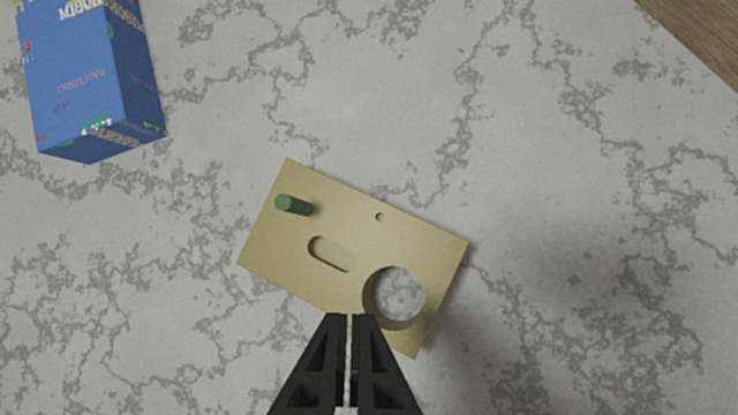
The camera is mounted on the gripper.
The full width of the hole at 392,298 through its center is 3.1 cm.
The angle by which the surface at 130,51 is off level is 90°.
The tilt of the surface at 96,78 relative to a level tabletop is 0°.
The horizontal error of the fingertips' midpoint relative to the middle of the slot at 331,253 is 3.4 cm.
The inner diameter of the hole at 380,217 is 0.5 cm.
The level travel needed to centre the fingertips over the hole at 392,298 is 0.3 cm.
